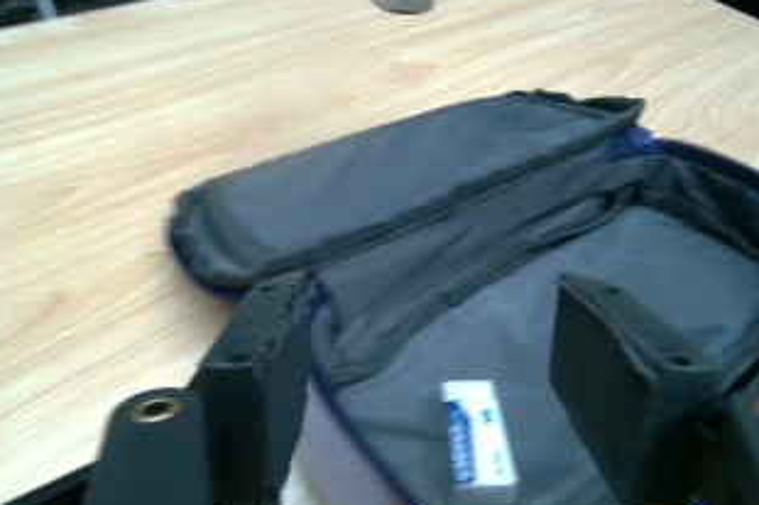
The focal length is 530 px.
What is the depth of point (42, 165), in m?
0.26
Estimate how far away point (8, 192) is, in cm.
24.8
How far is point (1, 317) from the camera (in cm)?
20.6
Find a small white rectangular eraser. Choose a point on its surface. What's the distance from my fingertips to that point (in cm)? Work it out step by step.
Where the fingertips would meet: at (425, 320), depth ~ 11.4 cm
Small white rectangular eraser: at (478, 437), depth ~ 16.8 cm
Ahead = object depth - fingertip depth = 16.8 - 11.4 = 5.4 cm
Right of the fingertips ~ 2.2 cm
Down from the fingertips ~ 4.1 cm
Straight-line distance = sqrt(ahead**2 + right**2 + down**2) = sqrt(5.4**2 + 2.2**2 + 4.1**2) = 7.1 cm
